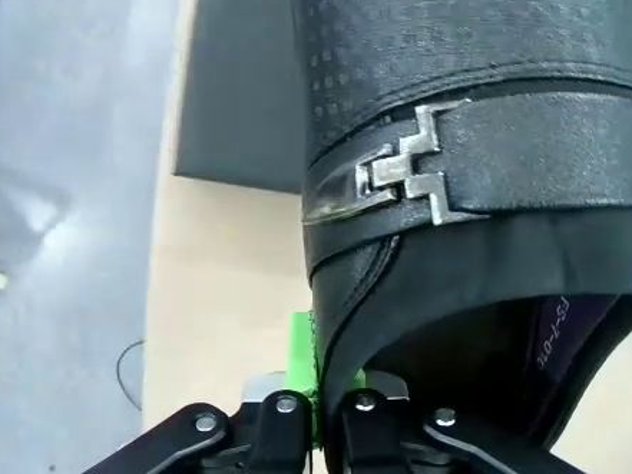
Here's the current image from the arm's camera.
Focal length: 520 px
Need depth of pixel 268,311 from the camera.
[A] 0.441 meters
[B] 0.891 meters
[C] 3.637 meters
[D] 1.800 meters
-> A
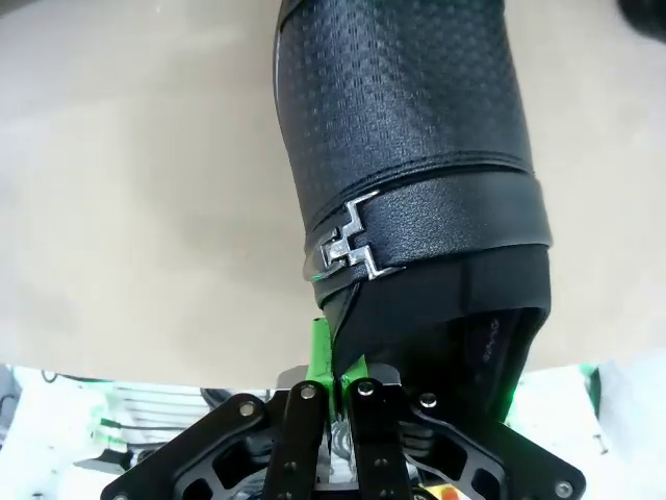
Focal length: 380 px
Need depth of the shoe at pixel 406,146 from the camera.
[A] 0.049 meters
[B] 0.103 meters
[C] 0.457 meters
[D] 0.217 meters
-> B
